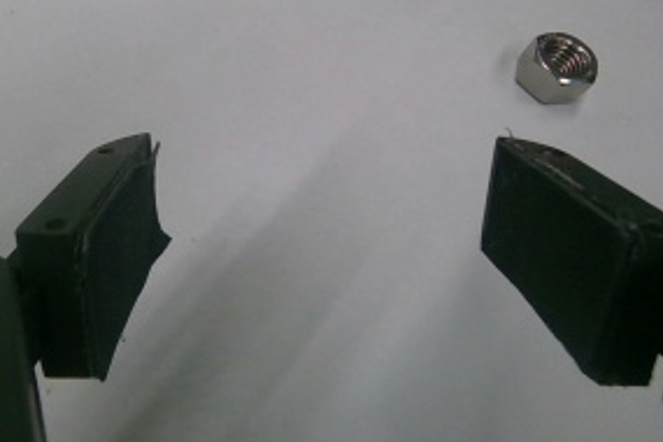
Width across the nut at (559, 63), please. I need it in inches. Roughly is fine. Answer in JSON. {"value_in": 1}
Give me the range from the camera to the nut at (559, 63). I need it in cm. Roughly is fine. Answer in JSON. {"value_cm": 16}
